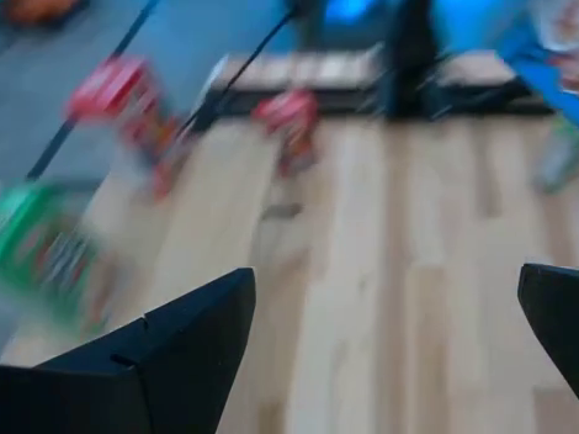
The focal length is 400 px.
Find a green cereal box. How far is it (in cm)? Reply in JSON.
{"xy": [24, 249], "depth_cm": 26.5}
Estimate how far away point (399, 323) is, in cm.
48.5
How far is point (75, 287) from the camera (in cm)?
31.1
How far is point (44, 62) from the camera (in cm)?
256.0
